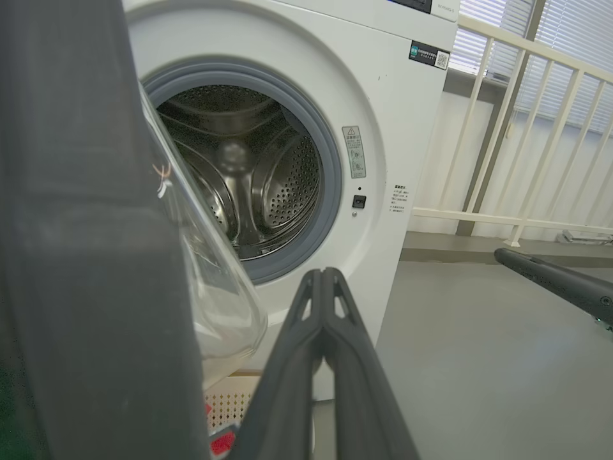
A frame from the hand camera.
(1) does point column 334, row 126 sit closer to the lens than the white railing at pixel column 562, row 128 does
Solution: yes
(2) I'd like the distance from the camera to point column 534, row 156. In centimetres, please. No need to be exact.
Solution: 128
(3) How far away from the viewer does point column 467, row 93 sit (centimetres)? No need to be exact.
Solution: 121
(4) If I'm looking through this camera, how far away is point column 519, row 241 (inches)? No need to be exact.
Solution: 56
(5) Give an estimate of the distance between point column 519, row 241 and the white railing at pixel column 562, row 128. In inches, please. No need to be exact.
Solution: 21
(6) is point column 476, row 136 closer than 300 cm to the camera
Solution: yes
